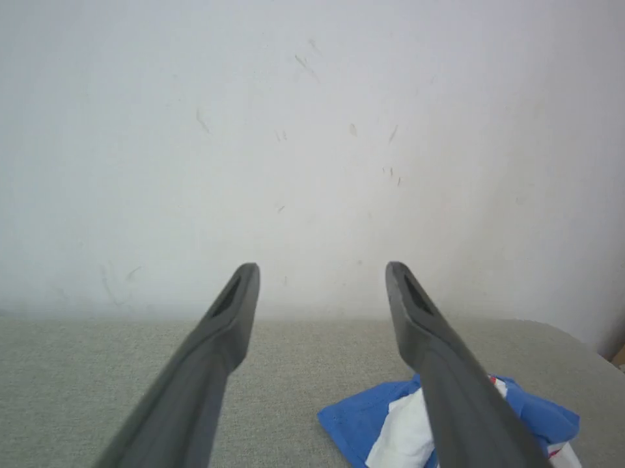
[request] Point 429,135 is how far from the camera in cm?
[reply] 47.3 centimetres
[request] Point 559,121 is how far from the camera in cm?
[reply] 50.8 centimetres
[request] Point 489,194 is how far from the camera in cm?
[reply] 54.1 centimetres
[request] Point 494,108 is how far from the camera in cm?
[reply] 47.5 centimetres
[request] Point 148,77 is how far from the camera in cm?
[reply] 37.7 centimetres
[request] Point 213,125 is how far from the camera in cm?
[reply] 41.3 centimetres
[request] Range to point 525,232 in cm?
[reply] 59.7 centimetres
